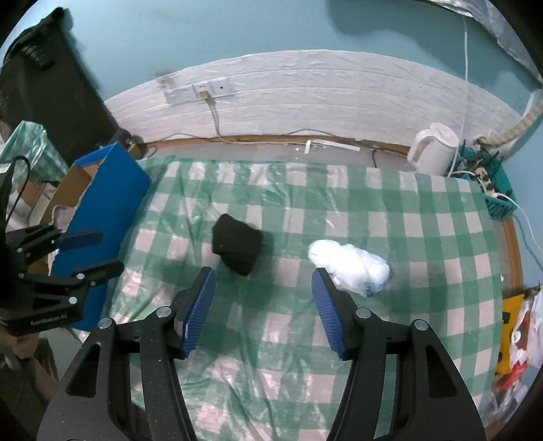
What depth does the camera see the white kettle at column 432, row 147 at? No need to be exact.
19 inches

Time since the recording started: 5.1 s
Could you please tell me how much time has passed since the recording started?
5.1 s

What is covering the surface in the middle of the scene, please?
A green and white checked cloth

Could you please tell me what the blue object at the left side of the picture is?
An open box

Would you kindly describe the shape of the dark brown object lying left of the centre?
Flat and angular, with several corners

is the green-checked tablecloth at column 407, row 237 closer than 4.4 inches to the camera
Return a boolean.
False

